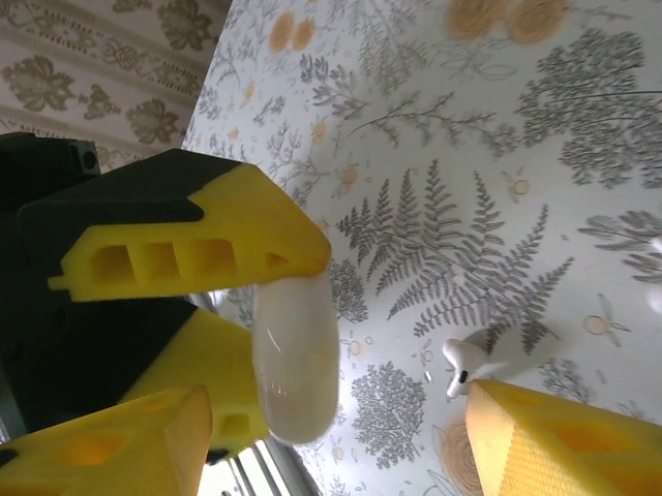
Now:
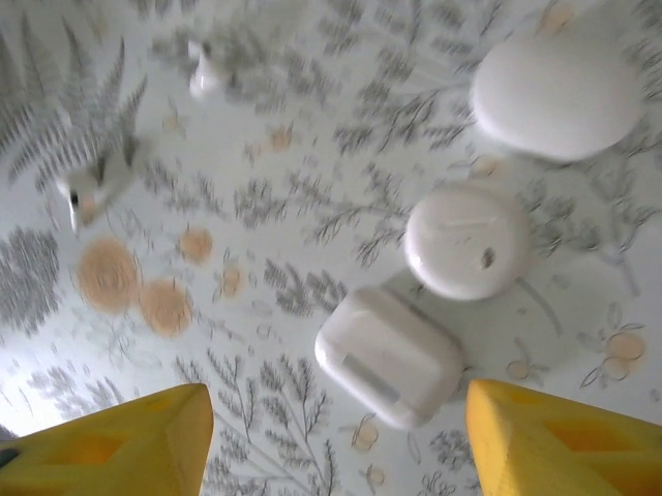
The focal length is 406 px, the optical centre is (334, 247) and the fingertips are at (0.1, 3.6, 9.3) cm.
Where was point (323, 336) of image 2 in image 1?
out of view
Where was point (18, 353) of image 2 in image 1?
[366, 475]
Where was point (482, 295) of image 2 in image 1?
out of view
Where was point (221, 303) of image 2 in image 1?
out of view
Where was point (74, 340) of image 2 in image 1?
out of view
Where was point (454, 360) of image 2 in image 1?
out of view
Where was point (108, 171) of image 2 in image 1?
[498, 346]
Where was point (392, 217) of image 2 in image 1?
out of view
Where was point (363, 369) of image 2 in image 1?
out of view
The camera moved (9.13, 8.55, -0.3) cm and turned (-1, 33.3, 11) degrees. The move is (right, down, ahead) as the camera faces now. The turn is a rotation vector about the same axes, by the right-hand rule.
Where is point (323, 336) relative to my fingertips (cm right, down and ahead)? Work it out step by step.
Match in image 1: out of view, so can't triangulate
Estimated depth: about 17.5 cm
Right of the camera = (x - centre x) * depth / focal length = (323 - 334) * 17.5 / 406 = -0.5 cm
Down from the camera = (y - centre y) * depth / focal length = (336 - 247) * 17.5 / 406 = 3.8 cm
Offset = (right, down, depth) - fingertips = (-0.5, 3.8, 17.5) - (0.1, 3.6, 9.3) = (-0.6, 0.2, 8.2) cm
Would the fingertips close on that exact spot? no
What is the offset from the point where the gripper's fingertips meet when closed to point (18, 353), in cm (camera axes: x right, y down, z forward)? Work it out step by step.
Match in image 1: (366, 475)
Lens distortion: small
Without the rotation = (366, 475) rotated by (1, -33.3, -11) degrees = (164, 501)
Disparity in y = 501 - 353 = 148 px
Pixels from centre = 501 - 247 = 254 px
Depth = (focal length * move down - pixels from centre * move ahead) / disparity = (406 * 8.55 - 254 * (-0.3)) / 148 = (3471.3 - (-76.2)) / 148 = 3547.5 / 148 = 24.0 cm
Right of the camera: about -19.0 cm
Down from the camera: about 6.4 cm
Offset = (right, down, depth) - fingertips = (-19.0, 6.4, 24.0) - (0.1, 3.6, 9.3) = (-19.1, 2.8, 14.7) cm
Would the fingertips close on that exact spot? no
